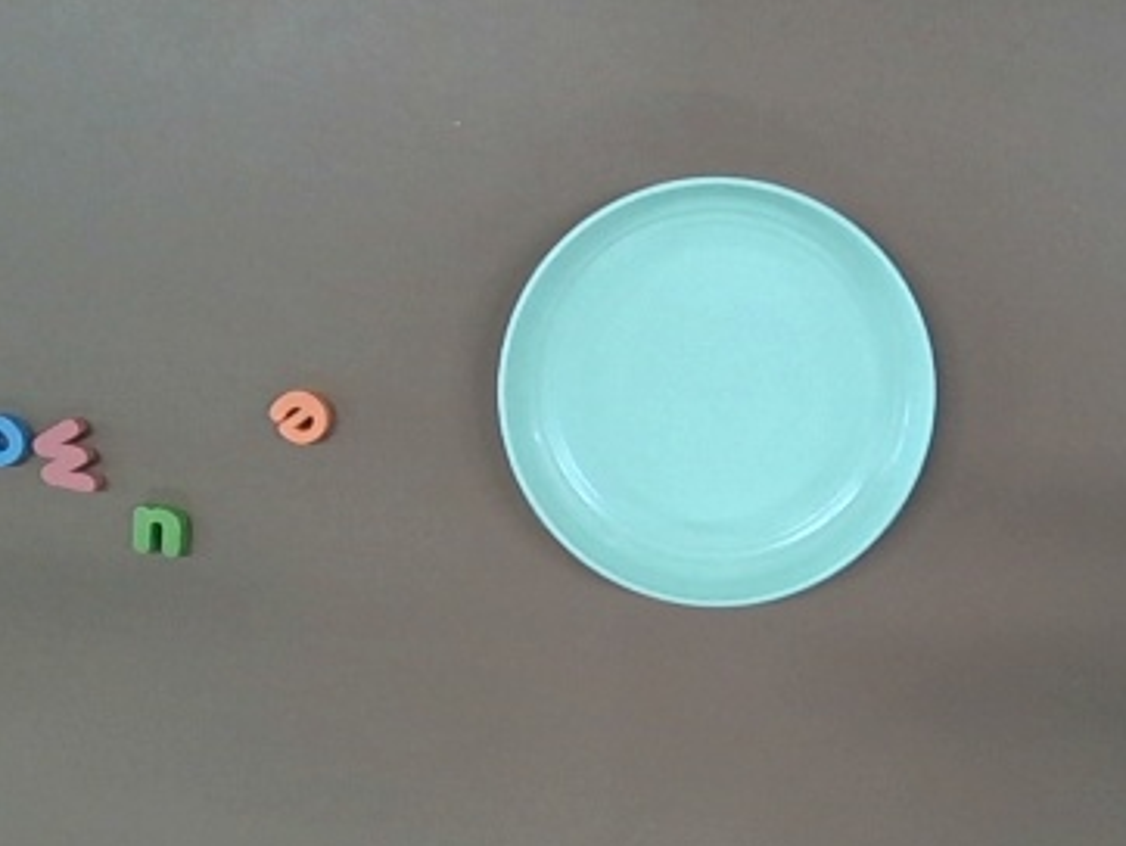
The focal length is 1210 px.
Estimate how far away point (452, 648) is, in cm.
60.6
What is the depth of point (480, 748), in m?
0.618
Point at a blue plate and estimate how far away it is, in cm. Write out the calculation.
Position in the image: (716, 365)
Opposite edges: (499, 391), (934, 391)
Span in pixels = 934 - 499 = 435 px
True span ≈ 19.9 cm
Distance = focal length · true span / span in pixels = 1210 · 19.9 / 435 = 55.4 cm
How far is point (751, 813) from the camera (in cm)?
62.6
